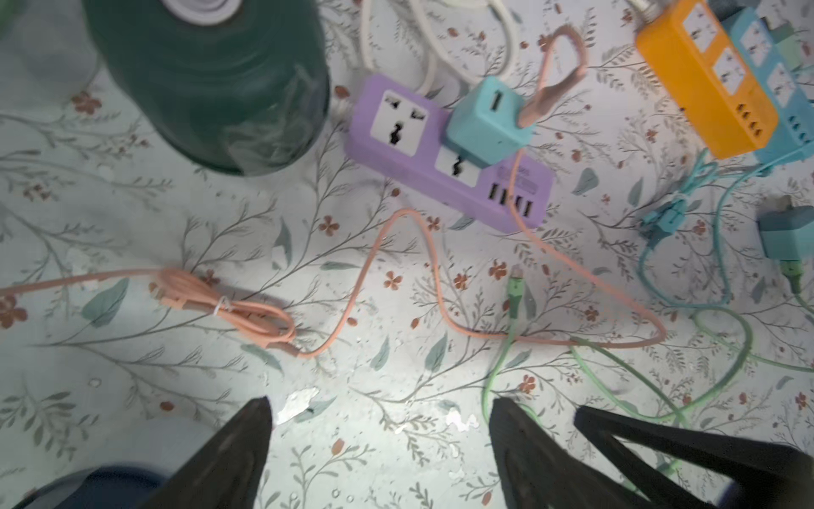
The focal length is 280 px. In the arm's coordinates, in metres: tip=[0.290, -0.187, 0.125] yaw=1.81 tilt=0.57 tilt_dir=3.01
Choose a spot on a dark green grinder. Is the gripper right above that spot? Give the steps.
Dark green grinder: pixel (206, 79)
Spot straight below the gripper: (351, 335)
Gap right in the picture ≈ -0.059 m
Gap up in the picture ≈ 0.104 m
Picture right, in the arm's axes = (cos(yaw), sin(yaw)) = (cos(1.81), sin(1.81)) = (-0.237, 0.972)
Picture up, in the arm's axes = (-sin(yaw), cos(yaw)) = (-0.972, -0.237)
Move = gap right × picture right + gap up × picture up = -0.059 × (-0.237, 0.972) + 0.104 × (-0.972, -0.237) = (-0.087, -0.082) m
Target = tip + move = (0.290, -0.187) + (-0.087, -0.082) = (0.203, -0.269) m
Length of the move = √((-0.087)² + (-0.082)²) = 0.120 m
Lined up (within 0.02 m)? 0.120 ≥ 0.02, so no
